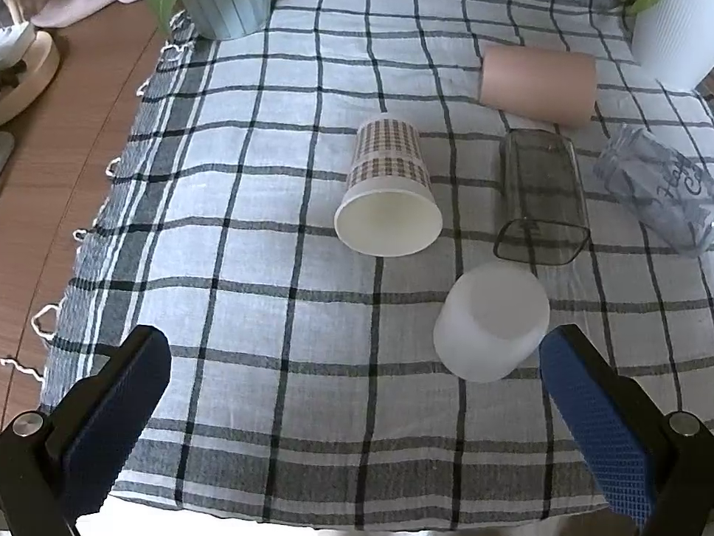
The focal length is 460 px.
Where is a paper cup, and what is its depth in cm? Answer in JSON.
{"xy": [387, 213], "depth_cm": 30.2}
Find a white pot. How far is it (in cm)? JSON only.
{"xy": [682, 37], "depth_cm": 39.5}
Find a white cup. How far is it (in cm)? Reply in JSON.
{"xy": [493, 320], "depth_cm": 23.9}
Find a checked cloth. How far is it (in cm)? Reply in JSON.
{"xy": [309, 403], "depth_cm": 27.1}
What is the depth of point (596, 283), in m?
0.314
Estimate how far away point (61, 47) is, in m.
0.525
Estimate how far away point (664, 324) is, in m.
0.290
